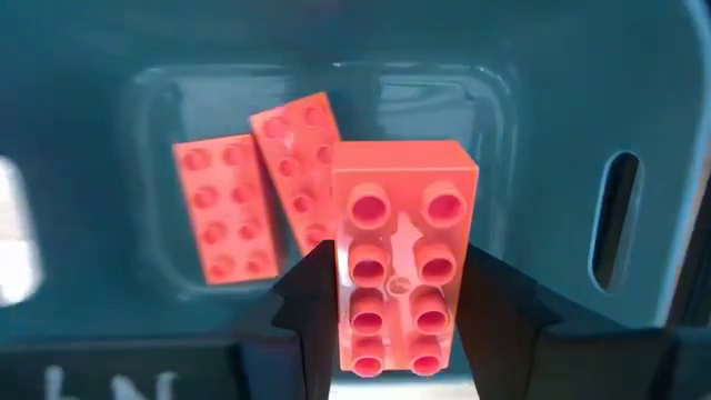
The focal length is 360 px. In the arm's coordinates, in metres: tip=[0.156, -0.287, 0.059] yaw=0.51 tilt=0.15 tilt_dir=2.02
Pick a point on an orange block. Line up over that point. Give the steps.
Orange block: at (402, 211)
Where the gripper would land: (388, 259)
Offset right in the image ≈ 0.000 m
Offset up in the image ≈ 0.022 m
Image right, in the arm's axes = (cos(yaw), sin(yaw)) = (cos(0.51), sin(0.51)) = (0.873, 0.488)
Image up, in the arm's axes = (-sin(yaw), cos(yaw)) = (-0.488, 0.873)
Move = offset right · image right + offset up · image up = 0.000 · (0.873, 0.488) + 0.022 · (-0.488, 0.873) = (-0.011, 0.019) m
New position = tip + move = (0.156, -0.287) + (-0.011, 0.019) = (0.145, -0.268) m
Distance to move = √((-0.011)² + 0.019²) = 0.022 m
Lined up to begin with (within 0.02 m)? 0.022 ≥ 0.02, so no
